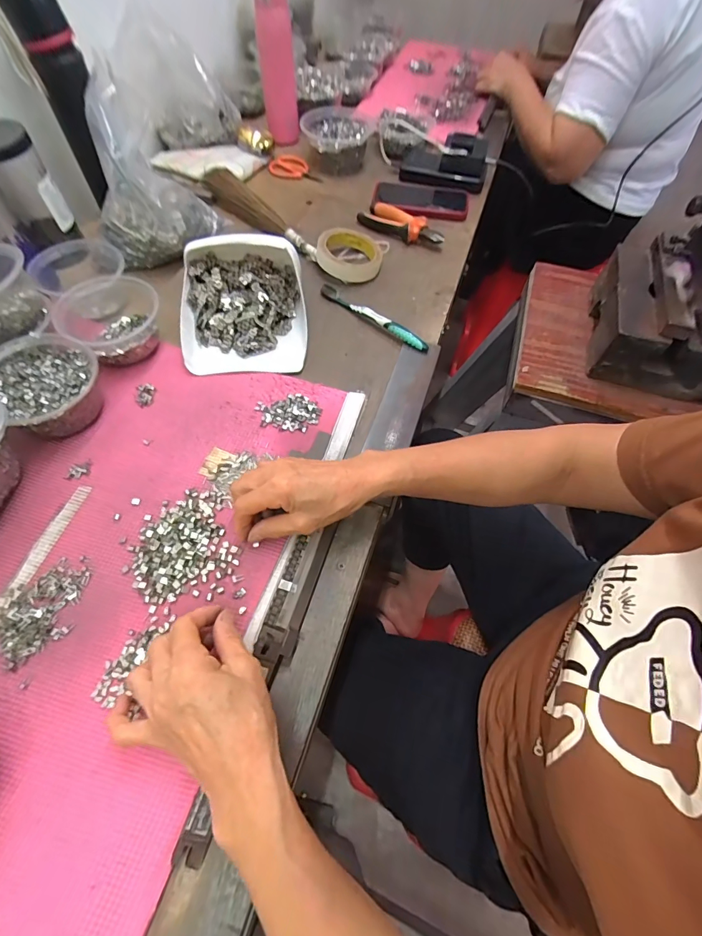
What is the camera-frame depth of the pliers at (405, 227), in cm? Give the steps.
Edge pixels: (359, 212), (443, 243)
Real size across the line of sight ≈ 14.9 cm
Size in the image = sqrt((443 - 359)^2 + (243 - 212)^2) = 90 px
Focal length ≈ 400 px
Depth = focal length * real size / size in the image = 400 * 14.9 / 90 = 66.2 cm
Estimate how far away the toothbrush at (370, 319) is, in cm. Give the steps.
Edge pixels: (321, 287), (428, 350)
Real size across the line of sight ≈ 16.9 cm
Size in the image = sqrt((428 - 321)^2 + (350 - 287)^2) = 124 px
Depth = focal length * real size / size in the image = 400 * 16.9 / 124 = 54.5 cm
